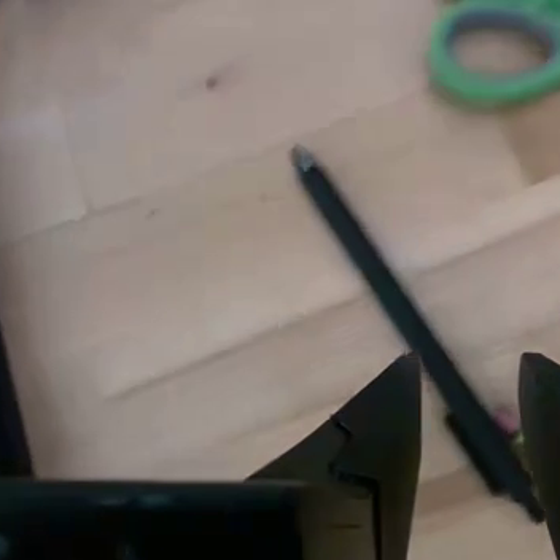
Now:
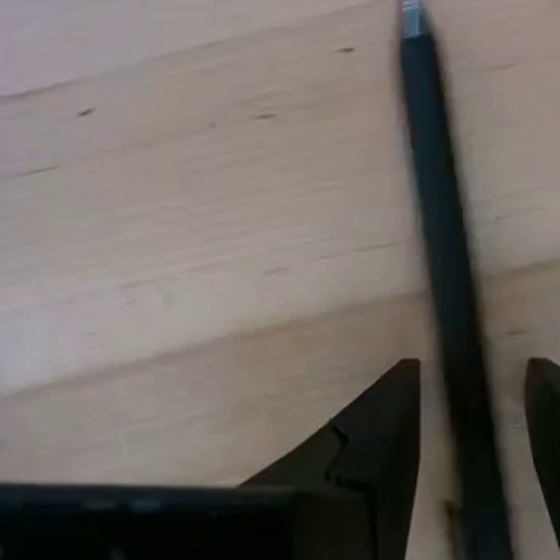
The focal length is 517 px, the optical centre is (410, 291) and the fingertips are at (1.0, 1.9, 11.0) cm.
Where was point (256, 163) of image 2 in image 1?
[262, 228]
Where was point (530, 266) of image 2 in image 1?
[431, 268]
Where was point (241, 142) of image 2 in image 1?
[252, 217]
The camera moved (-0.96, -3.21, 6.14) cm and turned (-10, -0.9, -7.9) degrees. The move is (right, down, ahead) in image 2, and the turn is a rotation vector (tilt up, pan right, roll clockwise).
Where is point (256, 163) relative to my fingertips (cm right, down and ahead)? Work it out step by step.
Match in image 1: (262, 228)
Lens distortion: small
Corrected for the turn = (262, 228) rotated by (10, 0.9, 7.9) degrees = (282, 114)
Disparity in y = 114 − 163 = -49 px
Pixels from centre = 114 − 291 = -177 px
Depth = (focal length × move down − pixels from centre × move ahead) / disparity = (517 × (-3.21) − (-177) × 6.14) / (-49) = (-1659.57 − (-1086.78)) / (-49) = -572.79 / (-49) = 11.7 cm
Right of the camera = (x − centre x) × depth / focal length = (256 − 410) × 11.7 / 517 = -3.5 cm
Down from the camera = (y − centre y) × depth / focal length = (163 − 291) × 11.7 / 517 = -2.9 cm
Offset = (right, down, depth) − fingertips = (-3.5, -2.9, 11.7) − (1.0, 1.9, 11.0) = (-4.5, -4.8, 0.7) cm
Is that point where the fingertips would close? no
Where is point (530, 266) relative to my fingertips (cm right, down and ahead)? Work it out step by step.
Match in image 1: (431, 268)
Lens distortion: small
Corrected for the turn = (431, 268) rotated by (10, 0.9, 7.9) degrees = (449, 180)
Disparity in y = 180 − 266 = -86 px
Pixels from centre = 180 − 291 = -111 px
Depth = (focal length × move down − pixels from centre × move ahead) / disparity = (517 × (-3.21) − (-111) × 6.14) / (-86) = (-1659.57 − (-681.54)) / (-86) = -978.03 / (-86) = 11.4 cm
Right of the camera = (x − centre x) × depth / focal length = (530 − 410) × 11.4 / 517 = 2.6 cm
Down from the camera = (y − centre y) × depth / focal length = (266 − 291) × 11.4 / 517 = -0.6 cm
Offset = (right, down, depth) − fingertips = (2.6, -0.6, 11.4) − (1.0, 1.9, 11.0) = (1.6, -2.5, 0.4) cm
Is that point where the fingertips would close? no
